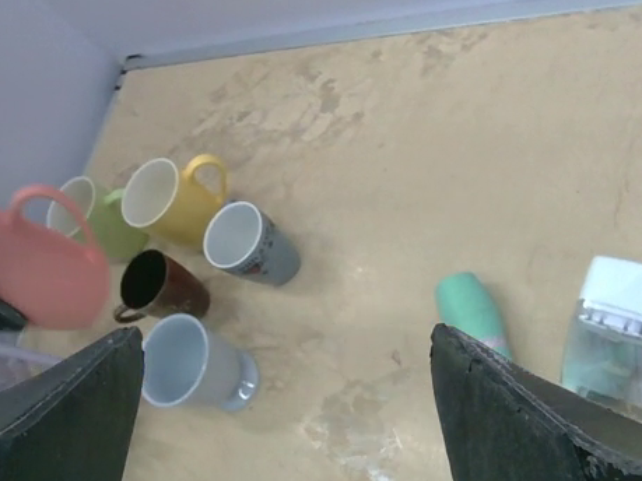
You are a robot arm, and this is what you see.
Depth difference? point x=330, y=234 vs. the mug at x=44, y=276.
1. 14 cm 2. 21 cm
2
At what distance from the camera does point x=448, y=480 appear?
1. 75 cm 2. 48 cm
2
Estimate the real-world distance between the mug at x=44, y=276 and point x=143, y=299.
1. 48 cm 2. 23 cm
2
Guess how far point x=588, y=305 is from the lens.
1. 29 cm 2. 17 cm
1
